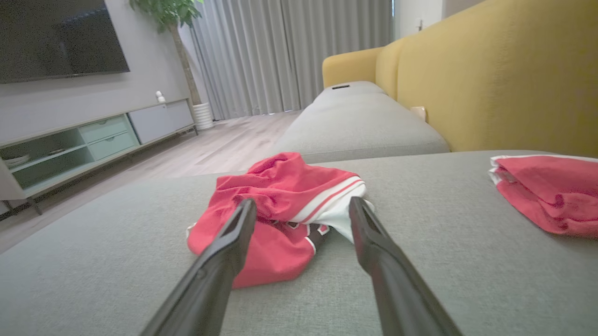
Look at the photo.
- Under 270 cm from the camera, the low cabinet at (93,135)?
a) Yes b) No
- a
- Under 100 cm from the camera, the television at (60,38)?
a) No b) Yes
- a
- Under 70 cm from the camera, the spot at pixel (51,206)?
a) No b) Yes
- a
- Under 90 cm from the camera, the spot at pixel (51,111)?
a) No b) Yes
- a
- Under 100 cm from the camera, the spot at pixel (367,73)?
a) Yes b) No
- b
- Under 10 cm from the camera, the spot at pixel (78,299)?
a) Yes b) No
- b
